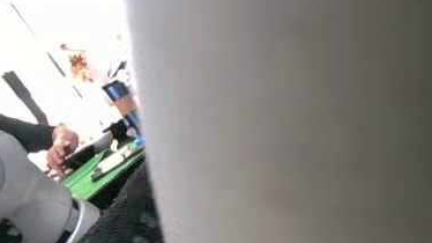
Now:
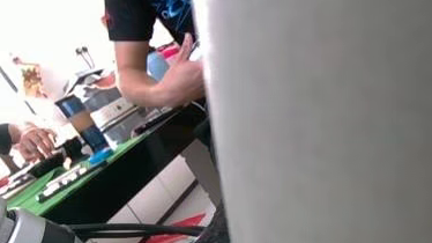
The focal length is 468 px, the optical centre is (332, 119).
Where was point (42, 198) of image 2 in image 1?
[93, 178]
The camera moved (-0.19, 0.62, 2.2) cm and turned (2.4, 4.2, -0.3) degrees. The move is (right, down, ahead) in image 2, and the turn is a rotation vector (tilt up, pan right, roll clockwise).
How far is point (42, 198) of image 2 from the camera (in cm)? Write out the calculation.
Match in image 1: (93, 178)
Lens distortion: small
Corrected for the turn = (93, 178) rotated by (-2.4, -4.2, 0.3) degrees = (46, 200)
Parallax in x = 46 - 42 = 4 px, too small to triangulate
Depth: about 103.4 cm
